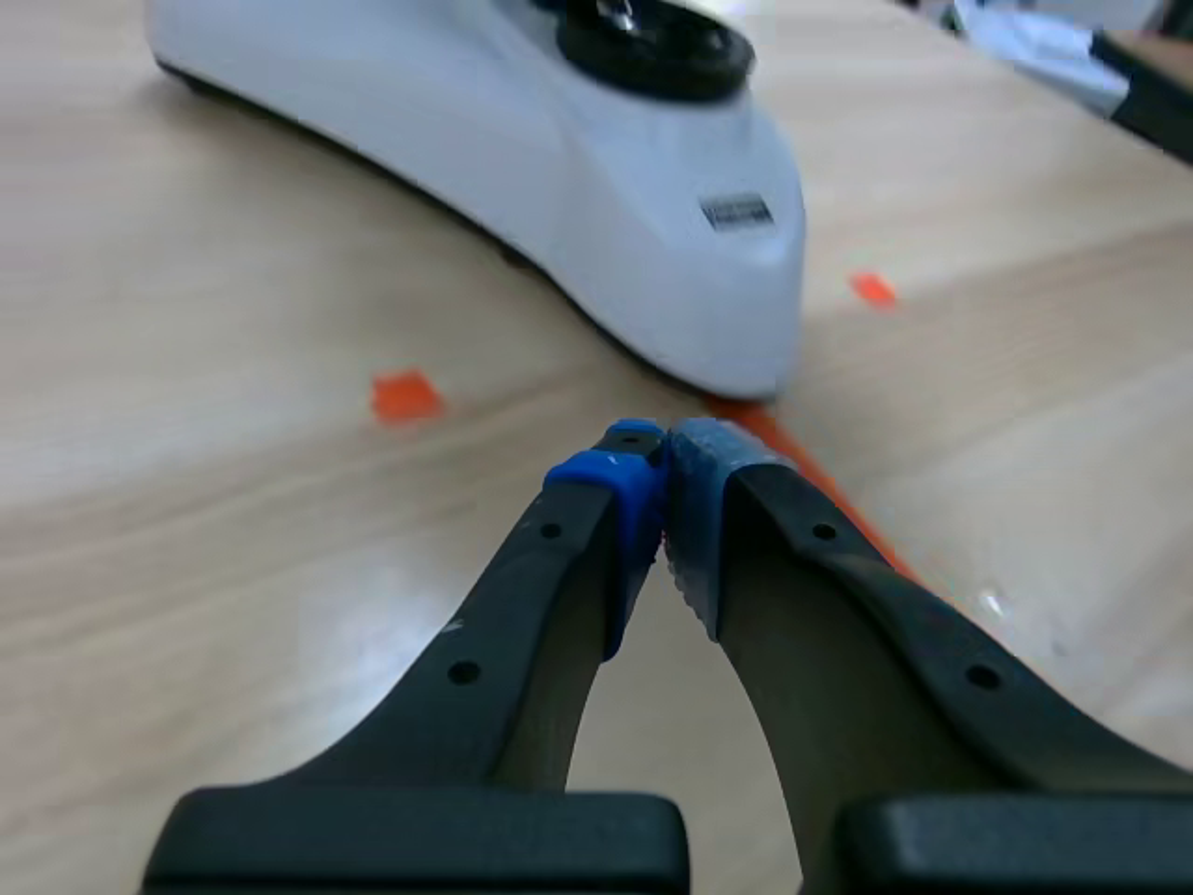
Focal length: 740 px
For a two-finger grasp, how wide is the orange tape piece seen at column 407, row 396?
Just about 19mm.

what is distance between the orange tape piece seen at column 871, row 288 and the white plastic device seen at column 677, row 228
Looks like 150mm.

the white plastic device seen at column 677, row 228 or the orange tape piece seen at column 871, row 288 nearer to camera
The white plastic device sits closer.

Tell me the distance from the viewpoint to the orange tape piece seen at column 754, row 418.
The depth is 249mm.

